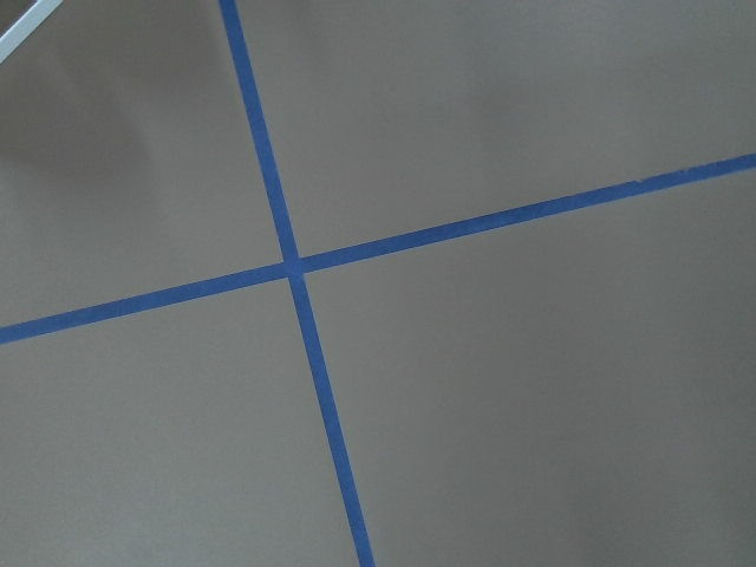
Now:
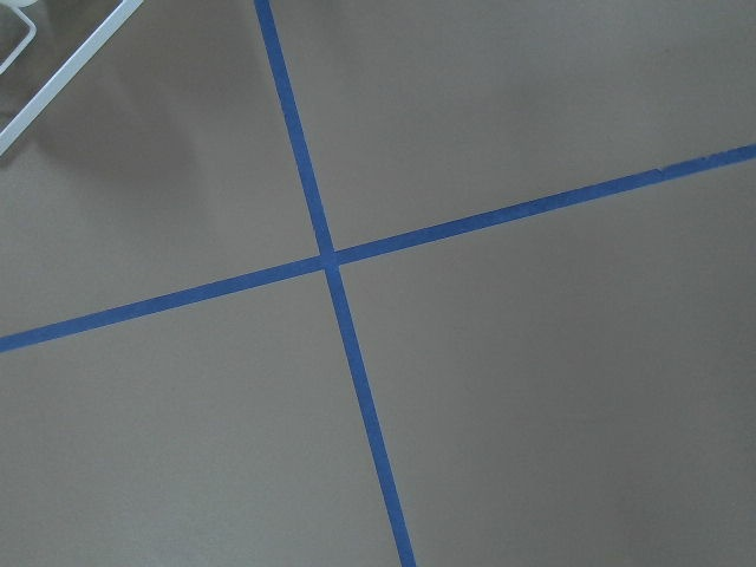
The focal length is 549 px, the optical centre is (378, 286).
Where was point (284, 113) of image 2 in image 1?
[246, 107]
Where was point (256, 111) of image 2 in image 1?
[216, 103]
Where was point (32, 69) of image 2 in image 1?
out of view
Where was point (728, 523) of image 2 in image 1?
[690, 538]
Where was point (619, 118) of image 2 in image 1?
[600, 126]
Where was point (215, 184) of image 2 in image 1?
[169, 182]
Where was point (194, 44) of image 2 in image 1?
[146, 25]
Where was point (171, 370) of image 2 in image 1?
[119, 383]
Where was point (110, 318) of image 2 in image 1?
[50, 326]
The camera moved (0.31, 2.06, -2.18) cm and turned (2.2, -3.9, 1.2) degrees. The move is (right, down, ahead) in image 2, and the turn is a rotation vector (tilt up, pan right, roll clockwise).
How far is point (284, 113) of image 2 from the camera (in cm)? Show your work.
In image 1: (246, 107)
Lens distortion: small
Corrected for the turn = (246, 107) rotated by (-2.2, 3.9, -1.2) degrees = (283, 135)
Shift in y = 135 - 113 = 22 px
Pixels from centre = 135 - 286 = -151 px
Depth = (focal length * move down - pixels from centre * move ahead) / shift = (549 * 2.06 - (-151) * (-2.18)) / 22 = (1130.94 - 329.18) / 22 = 801.76 / 22 = 36.4 cm
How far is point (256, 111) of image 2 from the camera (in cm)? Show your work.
In image 1: (216, 103)
Lens distortion: small
Corrected for the turn = (216, 103) rotated by (-2.2, 3.9, -1.2) degrees = (254, 132)
Shift in y = 132 - 111 = 21 px
Pixels from centre = 132 - 286 = -154 px
Depth = (focal length * move down - pixels from centre * move ahead) / shift = (549 * 2.06 - (-154) * (-2.18)) / 21 = (1130.94 - 335.72) / 21 = 795.22 / 21 = 37.9 cm
